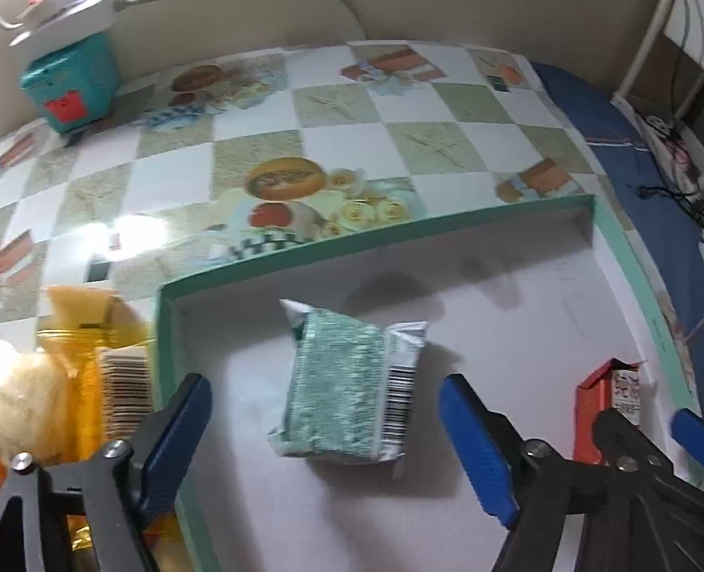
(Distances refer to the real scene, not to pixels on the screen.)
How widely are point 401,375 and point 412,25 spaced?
0.380m

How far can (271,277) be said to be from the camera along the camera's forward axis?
168 mm

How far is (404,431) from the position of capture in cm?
13.3

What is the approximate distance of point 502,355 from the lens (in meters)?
0.178

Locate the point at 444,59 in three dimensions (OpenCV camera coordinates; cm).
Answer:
(10.3, -23.8, 30.4)

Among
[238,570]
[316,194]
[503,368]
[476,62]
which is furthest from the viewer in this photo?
[476,62]

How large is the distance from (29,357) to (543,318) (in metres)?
0.295

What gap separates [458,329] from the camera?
18.3cm

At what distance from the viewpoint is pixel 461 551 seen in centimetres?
13.0

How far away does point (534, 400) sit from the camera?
0.551ft

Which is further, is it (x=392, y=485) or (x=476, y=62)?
(x=476, y=62)

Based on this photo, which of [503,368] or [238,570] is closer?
[238,570]

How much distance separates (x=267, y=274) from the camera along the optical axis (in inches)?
6.53

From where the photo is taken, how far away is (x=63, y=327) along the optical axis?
0.129 m

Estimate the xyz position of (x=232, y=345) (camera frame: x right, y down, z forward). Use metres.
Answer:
(-0.060, 0.030, 0.166)

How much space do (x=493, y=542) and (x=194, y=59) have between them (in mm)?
469

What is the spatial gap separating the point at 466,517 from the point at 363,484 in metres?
0.057

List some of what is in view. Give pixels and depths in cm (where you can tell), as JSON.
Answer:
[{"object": "green snack packet", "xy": [342, 385], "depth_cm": 13.6}, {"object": "power strip", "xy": [71, 22]}]
